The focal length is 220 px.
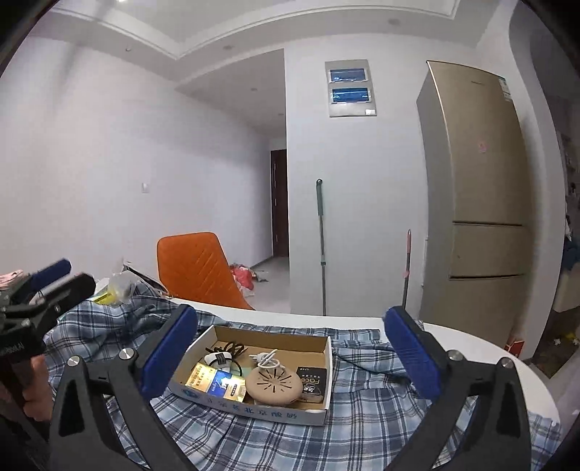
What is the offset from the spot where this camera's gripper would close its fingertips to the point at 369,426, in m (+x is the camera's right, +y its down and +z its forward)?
(0.105, 0.207, 0.075)

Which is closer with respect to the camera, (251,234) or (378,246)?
(378,246)

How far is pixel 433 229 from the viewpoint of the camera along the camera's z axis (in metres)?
1.104

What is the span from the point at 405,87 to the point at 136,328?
1.852m

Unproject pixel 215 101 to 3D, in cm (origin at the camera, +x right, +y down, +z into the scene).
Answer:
(-94.2, -180.7, 234.6)

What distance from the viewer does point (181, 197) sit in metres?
2.135

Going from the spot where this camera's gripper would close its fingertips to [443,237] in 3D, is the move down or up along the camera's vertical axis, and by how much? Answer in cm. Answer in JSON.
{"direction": "up", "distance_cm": 6.2}

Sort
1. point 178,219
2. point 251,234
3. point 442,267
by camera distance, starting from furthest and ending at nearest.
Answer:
1. point 251,234
2. point 178,219
3. point 442,267

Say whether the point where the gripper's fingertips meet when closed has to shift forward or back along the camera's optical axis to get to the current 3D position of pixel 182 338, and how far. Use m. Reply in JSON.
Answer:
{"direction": "back", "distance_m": 0.038}

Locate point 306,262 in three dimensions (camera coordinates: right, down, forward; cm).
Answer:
(12.1, 13.8, 153.8)

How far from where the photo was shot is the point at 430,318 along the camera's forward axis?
1033 millimetres

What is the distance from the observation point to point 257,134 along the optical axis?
370.0 cm

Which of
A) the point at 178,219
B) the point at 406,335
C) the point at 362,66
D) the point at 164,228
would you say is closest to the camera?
the point at 406,335

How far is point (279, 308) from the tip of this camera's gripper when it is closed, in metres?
2.268

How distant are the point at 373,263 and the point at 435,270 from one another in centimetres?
43.7

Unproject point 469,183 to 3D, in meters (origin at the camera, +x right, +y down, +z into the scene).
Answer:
(0.794, -0.259, 0.712)

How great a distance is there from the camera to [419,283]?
129.8 cm

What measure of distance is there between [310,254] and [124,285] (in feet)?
4.104

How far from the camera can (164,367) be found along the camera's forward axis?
0.233 feet

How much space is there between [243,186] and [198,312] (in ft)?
10.323

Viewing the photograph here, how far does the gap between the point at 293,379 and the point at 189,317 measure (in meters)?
0.242

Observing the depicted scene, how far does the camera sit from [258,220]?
3.902m

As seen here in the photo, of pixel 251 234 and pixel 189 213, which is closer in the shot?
pixel 189 213

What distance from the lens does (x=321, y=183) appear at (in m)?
1.433

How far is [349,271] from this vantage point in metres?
1.448

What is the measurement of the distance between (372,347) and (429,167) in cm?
119.8

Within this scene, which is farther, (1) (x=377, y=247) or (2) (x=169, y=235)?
(2) (x=169, y=235)
